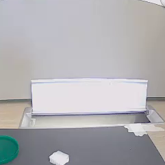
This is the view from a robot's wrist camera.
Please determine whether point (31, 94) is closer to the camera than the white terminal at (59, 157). no
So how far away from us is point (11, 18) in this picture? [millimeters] It's 436 mm away.
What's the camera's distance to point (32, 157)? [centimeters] The camera is 30.9 cm from point (32, 157).
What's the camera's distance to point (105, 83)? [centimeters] 50.3 cm or so.
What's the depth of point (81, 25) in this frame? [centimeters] I'd say 46.4 cm.
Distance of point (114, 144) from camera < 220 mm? no
